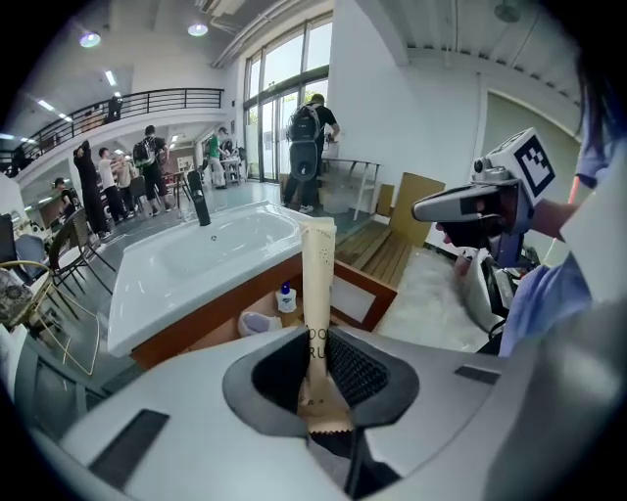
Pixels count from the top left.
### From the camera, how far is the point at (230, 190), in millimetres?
3177

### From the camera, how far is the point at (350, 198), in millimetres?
2208

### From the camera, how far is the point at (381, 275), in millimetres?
1308

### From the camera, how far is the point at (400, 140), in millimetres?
1607

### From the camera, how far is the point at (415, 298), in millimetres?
1180

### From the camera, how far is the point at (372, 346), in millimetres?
73

